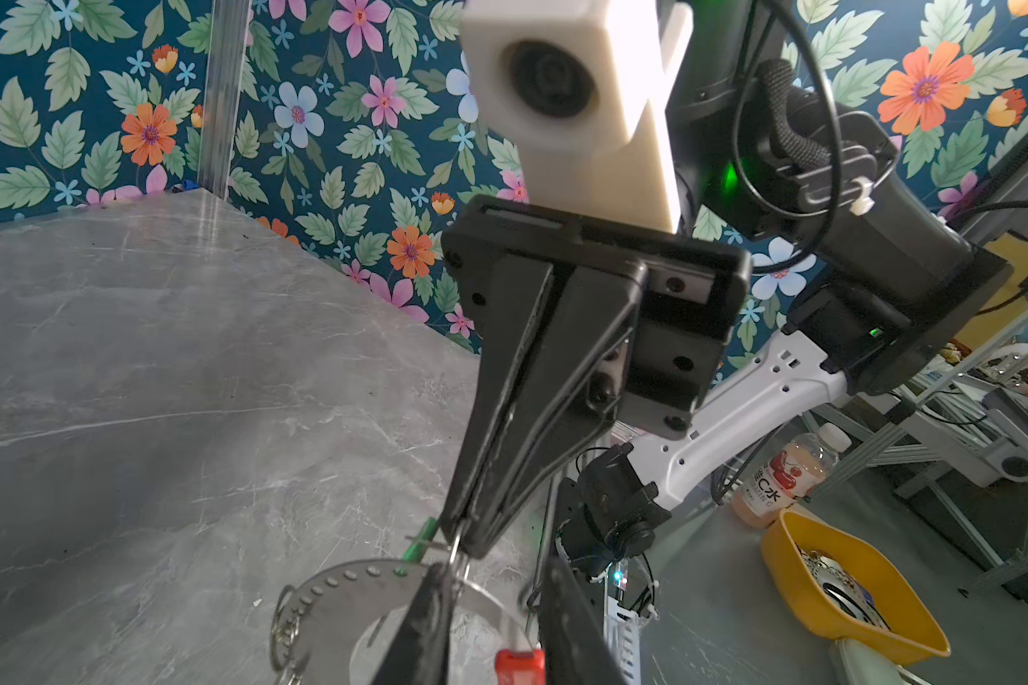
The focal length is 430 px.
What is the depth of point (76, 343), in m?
0.43
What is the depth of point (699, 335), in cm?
14.2
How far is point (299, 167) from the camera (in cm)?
73.3
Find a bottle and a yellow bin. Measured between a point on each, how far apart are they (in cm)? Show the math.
Bottle: at (784, 480), depth ≈ 66.4 cm
Yellow bin: at (917, 641), depth ≈ 62.1 cm
Gap in the image plane ≈ 26.1 cm
Depth gap = 66.4 − 62.1 = 4.3 cm
Distance = √(gap in the image plane² + depth gap²) = √(26.1² + 4.3²) = 26.5 cm
